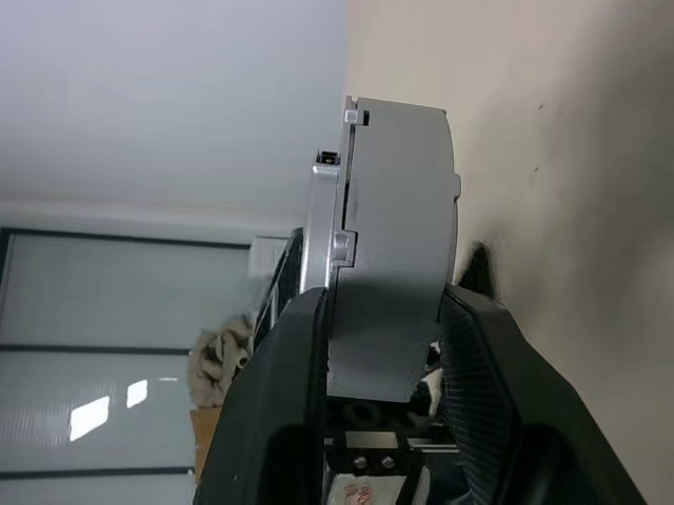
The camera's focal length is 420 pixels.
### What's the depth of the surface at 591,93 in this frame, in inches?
7

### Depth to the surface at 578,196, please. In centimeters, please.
18

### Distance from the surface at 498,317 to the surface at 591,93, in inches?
6

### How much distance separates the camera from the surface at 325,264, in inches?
4

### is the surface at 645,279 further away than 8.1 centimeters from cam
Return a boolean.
true

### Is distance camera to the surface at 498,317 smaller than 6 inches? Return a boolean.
true

